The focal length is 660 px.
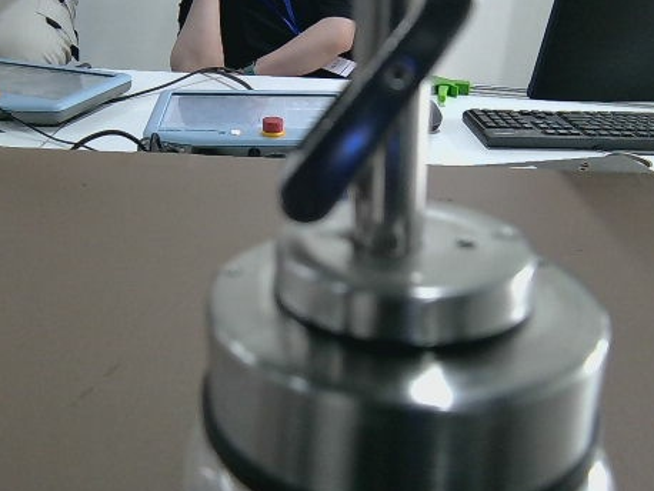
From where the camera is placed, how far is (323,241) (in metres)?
0.168

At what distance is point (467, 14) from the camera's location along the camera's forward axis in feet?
0.467

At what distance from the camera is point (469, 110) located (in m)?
1.075

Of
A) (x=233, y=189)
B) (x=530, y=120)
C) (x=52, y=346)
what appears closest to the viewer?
(x=52, y=346)

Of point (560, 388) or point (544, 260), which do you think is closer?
point (560, 388)

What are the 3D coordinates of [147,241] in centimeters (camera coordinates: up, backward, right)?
(0.3, -46.4, -12.7)

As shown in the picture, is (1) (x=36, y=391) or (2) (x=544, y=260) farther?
(2) (x=544, y=260)

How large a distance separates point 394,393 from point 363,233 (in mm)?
42

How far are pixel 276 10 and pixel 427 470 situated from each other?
155.0 centimetres

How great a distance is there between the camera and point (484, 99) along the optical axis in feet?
3.905

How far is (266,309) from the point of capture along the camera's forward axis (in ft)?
0.544

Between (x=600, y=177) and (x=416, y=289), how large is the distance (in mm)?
531

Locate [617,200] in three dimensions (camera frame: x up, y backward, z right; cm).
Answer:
(3.9, -57.8, 25.2)

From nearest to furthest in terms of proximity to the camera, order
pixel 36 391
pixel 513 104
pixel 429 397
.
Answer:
pixel 429 397 → pixel 36 391 → pixel 513 104

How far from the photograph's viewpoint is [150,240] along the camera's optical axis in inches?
18.37

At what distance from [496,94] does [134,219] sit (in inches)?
35.32

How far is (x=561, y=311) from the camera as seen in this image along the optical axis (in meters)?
0.177

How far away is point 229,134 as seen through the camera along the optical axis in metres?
0.876

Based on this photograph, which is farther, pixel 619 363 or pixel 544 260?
pixel 544 260

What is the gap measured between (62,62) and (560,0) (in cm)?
105.6

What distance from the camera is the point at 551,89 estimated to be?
2.334 feet

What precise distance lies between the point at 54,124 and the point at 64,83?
12.4 centimetres

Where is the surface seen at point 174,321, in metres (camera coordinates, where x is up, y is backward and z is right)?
(-0.045, -0.385, -0.089)
